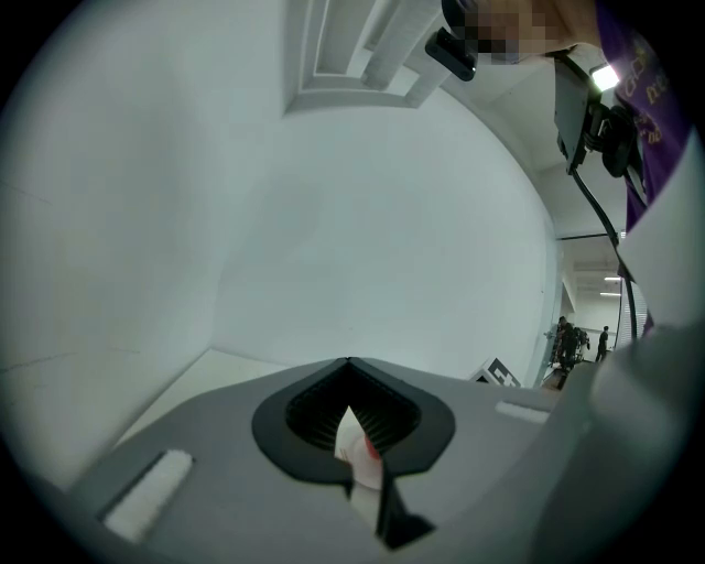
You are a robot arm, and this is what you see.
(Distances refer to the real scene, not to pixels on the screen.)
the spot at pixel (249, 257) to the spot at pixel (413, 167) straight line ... 68 cm
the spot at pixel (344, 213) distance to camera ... 50 cm
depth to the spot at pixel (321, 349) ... 48 cm
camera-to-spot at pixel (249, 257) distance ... 42 cm
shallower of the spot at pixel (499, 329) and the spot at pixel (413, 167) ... the spot at pixel (413, 167)
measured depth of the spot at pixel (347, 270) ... 50 cm
